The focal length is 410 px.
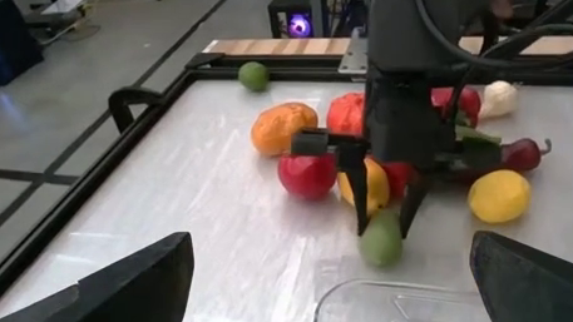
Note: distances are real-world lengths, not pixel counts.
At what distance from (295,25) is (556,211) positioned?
6.682 ft

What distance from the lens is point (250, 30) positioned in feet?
11.28

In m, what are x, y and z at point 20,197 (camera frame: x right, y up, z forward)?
(-1.325, -0.182, 2.028)

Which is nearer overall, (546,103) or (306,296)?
(306,296)

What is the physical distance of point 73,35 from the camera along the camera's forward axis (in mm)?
3924

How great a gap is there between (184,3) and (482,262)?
4.62 metres

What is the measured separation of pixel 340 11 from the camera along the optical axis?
2.58 metres

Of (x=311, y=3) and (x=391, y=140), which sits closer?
(x=391, y=140)

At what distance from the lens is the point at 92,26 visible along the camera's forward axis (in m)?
4.06

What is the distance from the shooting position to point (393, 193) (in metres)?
0.43

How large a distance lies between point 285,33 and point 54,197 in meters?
1.48

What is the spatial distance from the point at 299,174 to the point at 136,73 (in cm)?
292.1

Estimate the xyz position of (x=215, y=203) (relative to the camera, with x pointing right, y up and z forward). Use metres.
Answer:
(-0.087, -0.052, 0.497)

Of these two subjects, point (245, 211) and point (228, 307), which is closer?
point (228, 307)

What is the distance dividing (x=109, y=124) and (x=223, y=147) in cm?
214.5

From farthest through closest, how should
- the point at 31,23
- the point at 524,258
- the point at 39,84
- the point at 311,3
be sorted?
the point at 31,23 → the point at 39,84 → the point at 311,3 → the point at 524,258

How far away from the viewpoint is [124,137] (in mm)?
621

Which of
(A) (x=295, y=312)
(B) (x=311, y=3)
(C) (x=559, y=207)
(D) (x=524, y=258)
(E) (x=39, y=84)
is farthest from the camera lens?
(E) (x=39, y=84)

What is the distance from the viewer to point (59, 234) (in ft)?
1.60

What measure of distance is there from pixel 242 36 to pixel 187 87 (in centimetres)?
272.4

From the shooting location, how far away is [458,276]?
372mm

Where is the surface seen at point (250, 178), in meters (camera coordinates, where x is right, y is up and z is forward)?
(-0.047, -0.023, 0.526)

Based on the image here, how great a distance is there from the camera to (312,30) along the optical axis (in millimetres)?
2229
